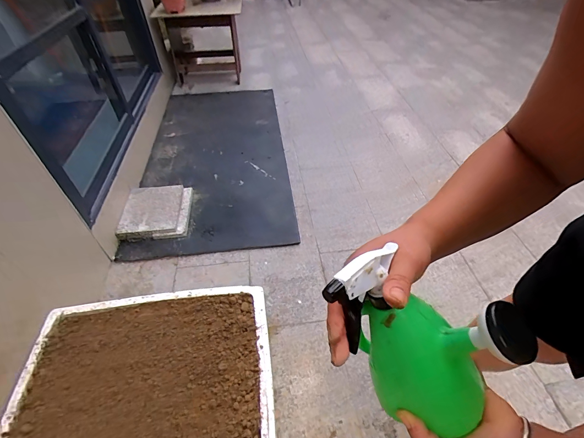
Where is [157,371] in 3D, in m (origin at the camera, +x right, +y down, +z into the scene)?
(-0.325, 0.368, 0.746)

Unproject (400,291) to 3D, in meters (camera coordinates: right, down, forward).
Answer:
(0.087, 0.059, 0.248)

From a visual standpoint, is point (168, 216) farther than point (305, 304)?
Yes

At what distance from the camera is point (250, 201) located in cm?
157.6

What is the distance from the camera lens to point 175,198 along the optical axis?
152.5 cm

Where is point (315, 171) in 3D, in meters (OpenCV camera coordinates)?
(0.134, -0.273, 1.786)

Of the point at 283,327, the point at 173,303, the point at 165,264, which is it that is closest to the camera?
the point at 173,303

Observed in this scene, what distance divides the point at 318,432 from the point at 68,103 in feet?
8.451

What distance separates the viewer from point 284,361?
1.019 meters

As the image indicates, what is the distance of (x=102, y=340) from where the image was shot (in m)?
0.813

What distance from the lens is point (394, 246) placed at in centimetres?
28.8

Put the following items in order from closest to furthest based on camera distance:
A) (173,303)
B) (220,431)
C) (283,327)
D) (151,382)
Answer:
(220,431)
(151,382)
(173,303)
(283,327)

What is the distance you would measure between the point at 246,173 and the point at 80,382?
1.246 m

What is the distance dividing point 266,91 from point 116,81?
112.7 cm

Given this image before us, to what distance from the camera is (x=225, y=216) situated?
4.902 feet

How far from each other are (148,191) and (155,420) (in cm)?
111.9

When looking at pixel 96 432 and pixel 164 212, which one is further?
pixel 164 212

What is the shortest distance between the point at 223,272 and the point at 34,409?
2.231ft

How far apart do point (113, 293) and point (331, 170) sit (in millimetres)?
1230

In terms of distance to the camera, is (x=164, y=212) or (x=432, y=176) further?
(x=432, y=176)

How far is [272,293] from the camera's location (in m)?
1.206

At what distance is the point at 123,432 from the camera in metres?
0.665

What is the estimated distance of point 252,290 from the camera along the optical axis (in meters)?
0.908
